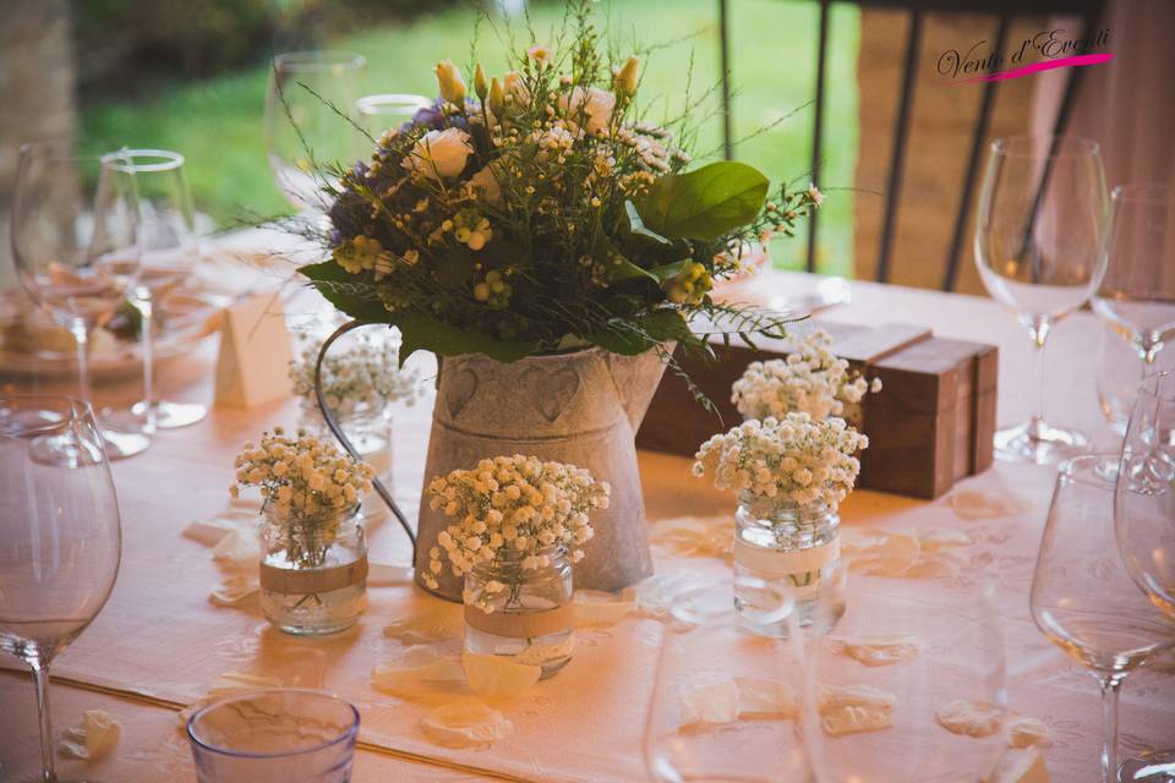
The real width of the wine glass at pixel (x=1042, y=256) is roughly 0.09 metres.
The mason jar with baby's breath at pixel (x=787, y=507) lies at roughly 1.14 metres from the camera.
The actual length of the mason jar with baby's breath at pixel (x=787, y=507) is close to 0.12 metres.
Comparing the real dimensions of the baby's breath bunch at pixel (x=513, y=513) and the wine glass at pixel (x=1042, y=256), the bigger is the wine glass.
